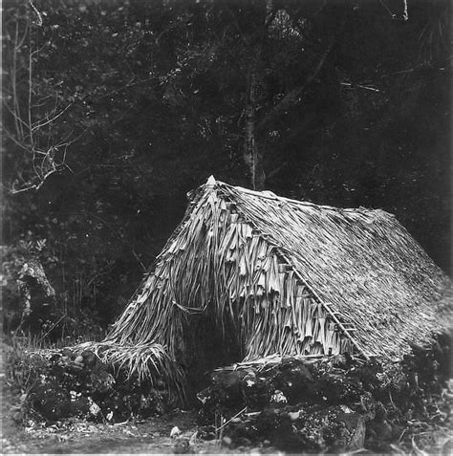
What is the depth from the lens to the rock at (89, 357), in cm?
604.3
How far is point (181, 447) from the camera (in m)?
5.00
